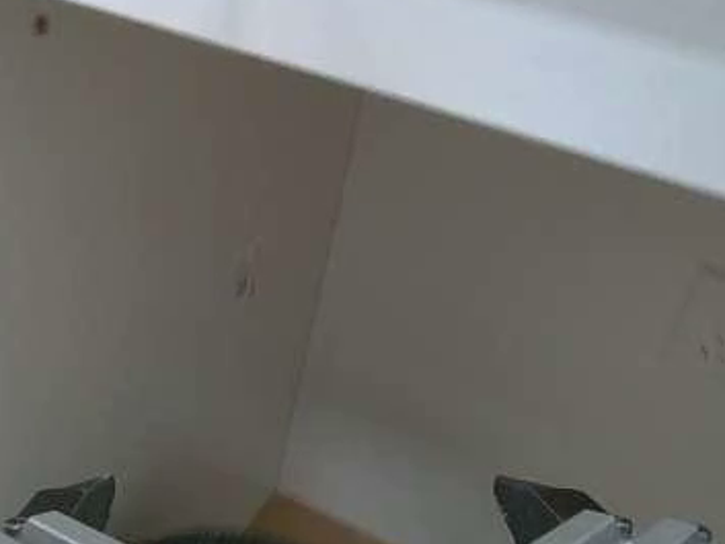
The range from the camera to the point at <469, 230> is 73.1cm.
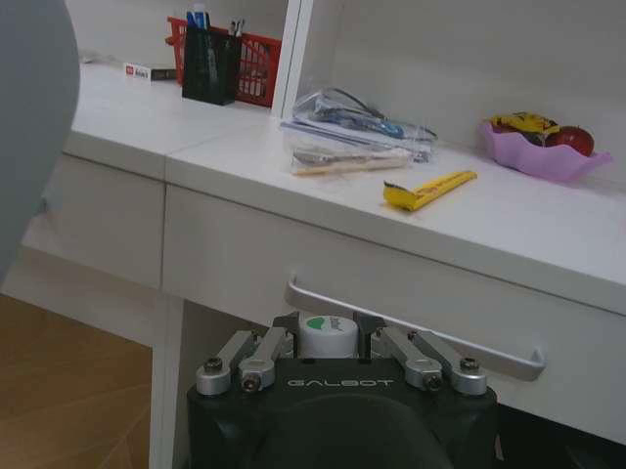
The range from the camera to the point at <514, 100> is 71.1cm.
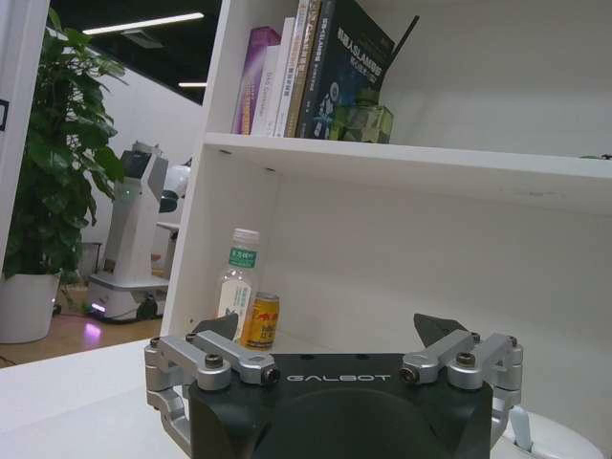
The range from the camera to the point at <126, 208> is 268.8cm.
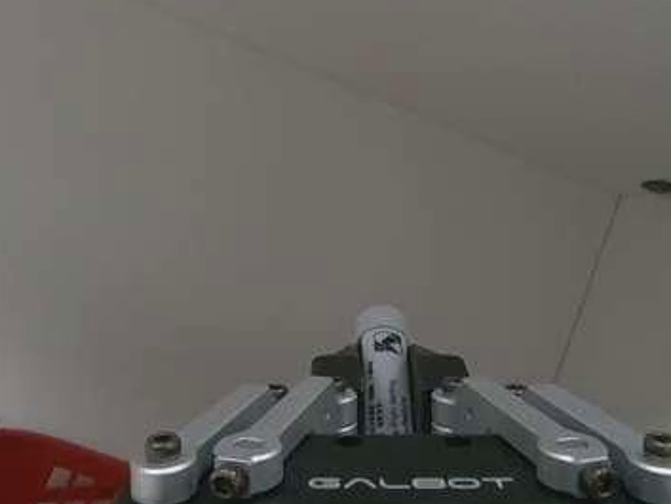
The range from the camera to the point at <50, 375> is 36.7cm.
